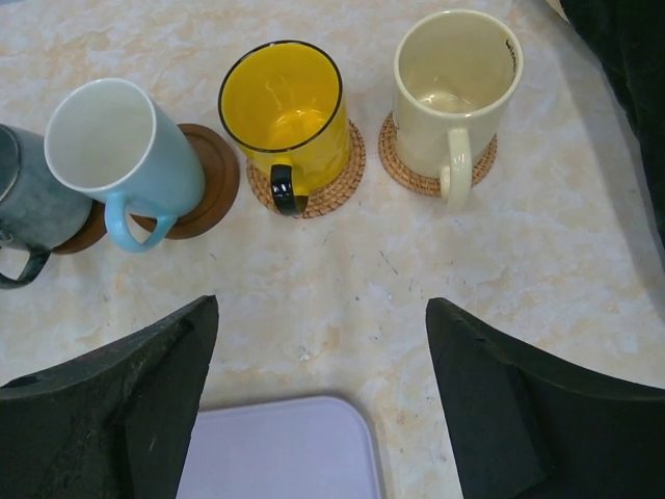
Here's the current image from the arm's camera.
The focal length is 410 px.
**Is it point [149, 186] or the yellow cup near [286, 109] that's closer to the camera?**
point [149, 186]

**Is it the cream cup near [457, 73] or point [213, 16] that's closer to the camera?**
cream cup near [457, 73]

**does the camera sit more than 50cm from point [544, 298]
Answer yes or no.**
No

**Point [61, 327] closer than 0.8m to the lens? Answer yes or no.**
Yes

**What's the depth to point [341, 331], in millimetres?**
327

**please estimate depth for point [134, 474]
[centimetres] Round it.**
9

